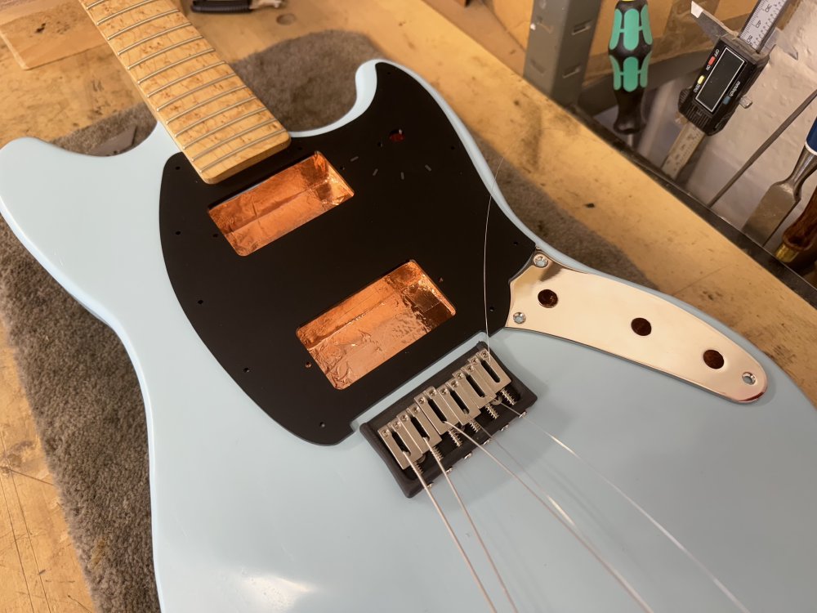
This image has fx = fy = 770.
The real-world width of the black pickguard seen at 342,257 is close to 17.2 cm.
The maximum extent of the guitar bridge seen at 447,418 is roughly 7.4 cm.
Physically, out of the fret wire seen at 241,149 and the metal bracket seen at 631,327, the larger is the metal bracket.
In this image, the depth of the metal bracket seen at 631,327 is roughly 38.5 cm.
